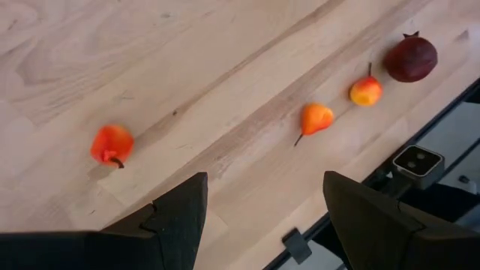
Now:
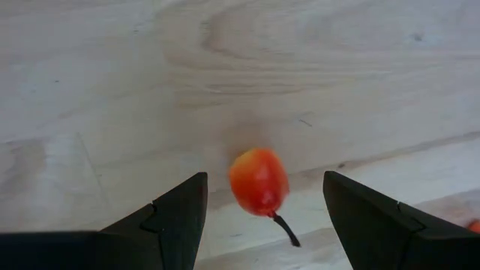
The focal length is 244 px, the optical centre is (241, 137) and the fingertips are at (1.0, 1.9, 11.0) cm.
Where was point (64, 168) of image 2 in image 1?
out of view
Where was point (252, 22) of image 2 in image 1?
[48, 57]
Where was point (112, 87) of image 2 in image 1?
out of view
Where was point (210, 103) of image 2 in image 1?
[54, 114]
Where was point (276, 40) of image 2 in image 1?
[71, 60]
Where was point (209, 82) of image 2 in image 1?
[46, 102]
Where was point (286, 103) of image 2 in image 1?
[105, 93]
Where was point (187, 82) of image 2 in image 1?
[31, 109]
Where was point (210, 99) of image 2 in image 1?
[53, 112]
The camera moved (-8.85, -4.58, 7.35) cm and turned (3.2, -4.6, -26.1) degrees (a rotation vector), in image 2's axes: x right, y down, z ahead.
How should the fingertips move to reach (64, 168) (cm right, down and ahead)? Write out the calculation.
Match in image 1: out of view, so can't triangulate
Depth by eye ≈ 11.3 cm
Right of the camera ≈ -8.4 cm
Down from the camera ≈ 1.5 cm
From the fingertips = (right, down, depth) - fingertips = (-8.4, 1.5, 11.3) - (1.0, 1.9, 11.0) = (-9.4, -0.4, 0.3) cm
Would closing now pinch that exact spot? no
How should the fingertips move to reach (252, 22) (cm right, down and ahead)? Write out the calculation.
Match in image 1: (48, 57)
Lens distortion: small
Corrected for the turn = (48, 57) rotated by (-3.2, 4.6, 26.1) degrees = (128, 8)
Disparity in x = 128 - 252 = -124 px
Pixels from centre = 128 - 241 = -113 px
Depth = (focal length · move right - pixels from centre · move ahead) / disparity = (244 · (-8.85) - (-113) · 7.35) / (-124) = (-2159.4 - (-830.55)) / (-124) = -1328.85 / (-124) = 10.7 cm
Right of the camera = (x - centre x) · depth / focal length = (252 - 241) · 10.7 / 244 = 0.5 cm
Down from the camera = (y - centre y) · depth / focal length = (22 - 137) · 10.7 / 244 = -5.0 cm
From the fingertips = (right, down, depth) - fingertips = (0.5, -5.0, 10.7) - (1.0, 1.9, 11.0) = (-0.5, -6.9, -0.3) cm
Would closing now pinch that exact spot? no
